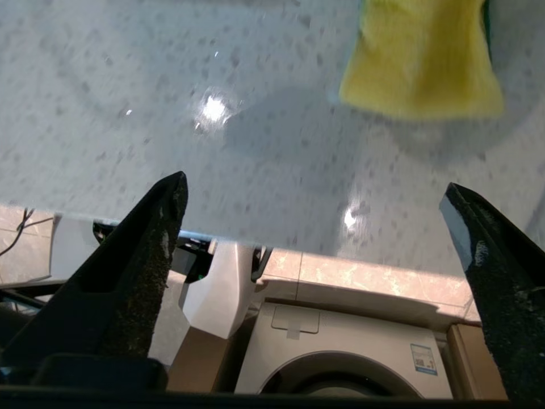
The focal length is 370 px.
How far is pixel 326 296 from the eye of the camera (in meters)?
1.339

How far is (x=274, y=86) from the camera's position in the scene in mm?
143

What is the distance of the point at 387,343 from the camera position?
120.0 cm

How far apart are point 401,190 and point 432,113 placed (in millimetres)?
45

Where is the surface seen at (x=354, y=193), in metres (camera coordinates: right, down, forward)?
(0.036, -0.005, 0.159)

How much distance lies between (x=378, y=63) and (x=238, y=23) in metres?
0.054

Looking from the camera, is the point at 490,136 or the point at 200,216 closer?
the point at 490,136

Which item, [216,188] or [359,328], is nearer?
[216,188]

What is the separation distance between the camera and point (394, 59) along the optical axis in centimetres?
11.4

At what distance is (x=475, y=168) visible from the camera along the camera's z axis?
14.5 centimetres

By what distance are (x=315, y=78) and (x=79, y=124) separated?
104mm

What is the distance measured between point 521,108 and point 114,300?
0.146 metres

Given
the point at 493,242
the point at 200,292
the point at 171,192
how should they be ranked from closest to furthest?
the point at 493,242, the point at 171,192, the point at 200,292

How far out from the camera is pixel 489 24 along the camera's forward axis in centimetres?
11.7

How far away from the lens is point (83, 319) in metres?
0.072

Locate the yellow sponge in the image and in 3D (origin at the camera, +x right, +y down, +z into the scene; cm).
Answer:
(420, 62), at (4.6, -4.4, 11.1)

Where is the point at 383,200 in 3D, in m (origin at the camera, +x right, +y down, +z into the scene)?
(0.049, -0.001, 0.158)

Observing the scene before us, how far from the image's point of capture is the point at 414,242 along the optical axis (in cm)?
16.6
